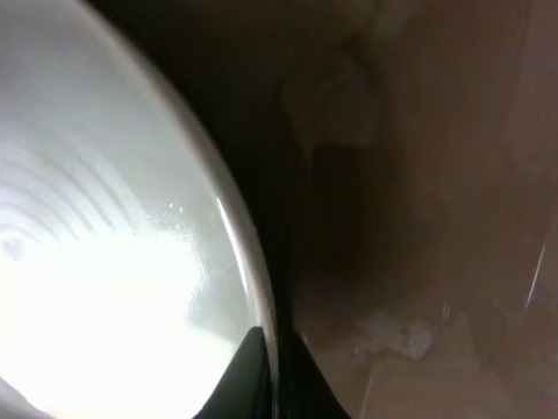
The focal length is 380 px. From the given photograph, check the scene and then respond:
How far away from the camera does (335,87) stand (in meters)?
0.073

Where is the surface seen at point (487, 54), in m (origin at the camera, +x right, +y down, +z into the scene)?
(0.036, -0.027, 0.066)

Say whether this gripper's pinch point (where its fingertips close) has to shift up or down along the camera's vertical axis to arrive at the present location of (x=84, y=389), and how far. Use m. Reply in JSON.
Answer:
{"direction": "down", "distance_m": 0.032}

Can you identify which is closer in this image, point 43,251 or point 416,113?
point 416,113

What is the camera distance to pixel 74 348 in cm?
12.8

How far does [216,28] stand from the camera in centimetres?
7.5

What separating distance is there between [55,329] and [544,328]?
5.61 inches

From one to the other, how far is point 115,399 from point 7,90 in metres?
0.106

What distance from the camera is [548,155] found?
0.068m

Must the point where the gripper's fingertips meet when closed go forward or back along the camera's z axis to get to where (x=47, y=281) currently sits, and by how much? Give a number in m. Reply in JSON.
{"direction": "forward", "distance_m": 0.025}

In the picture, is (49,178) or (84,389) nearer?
(49,178)

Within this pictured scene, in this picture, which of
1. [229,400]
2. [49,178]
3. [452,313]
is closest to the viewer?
[229,400]

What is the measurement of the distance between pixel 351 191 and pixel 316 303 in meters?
0.029

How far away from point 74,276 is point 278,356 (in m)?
0.071

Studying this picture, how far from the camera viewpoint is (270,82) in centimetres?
7.6

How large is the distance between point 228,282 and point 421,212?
0.159 feet

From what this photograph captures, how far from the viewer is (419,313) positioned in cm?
8.3

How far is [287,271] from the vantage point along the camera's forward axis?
0.088 m

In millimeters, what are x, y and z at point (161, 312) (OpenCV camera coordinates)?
(-33, 29, 106)

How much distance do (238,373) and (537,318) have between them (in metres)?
0.062

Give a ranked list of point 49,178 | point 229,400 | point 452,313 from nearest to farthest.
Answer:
point 229,400, point 452,313, point 49,178

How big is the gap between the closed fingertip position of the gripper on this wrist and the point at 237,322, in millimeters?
11

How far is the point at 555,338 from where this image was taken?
0.079m

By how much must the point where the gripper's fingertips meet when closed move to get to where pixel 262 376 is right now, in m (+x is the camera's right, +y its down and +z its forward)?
(-0.001, -0.004, -0.026)

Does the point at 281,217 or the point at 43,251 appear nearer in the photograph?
the point at 281,217

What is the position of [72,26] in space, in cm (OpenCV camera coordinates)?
(-4.6, -4.1, 8.2)

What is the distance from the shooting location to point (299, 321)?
0.304 feet
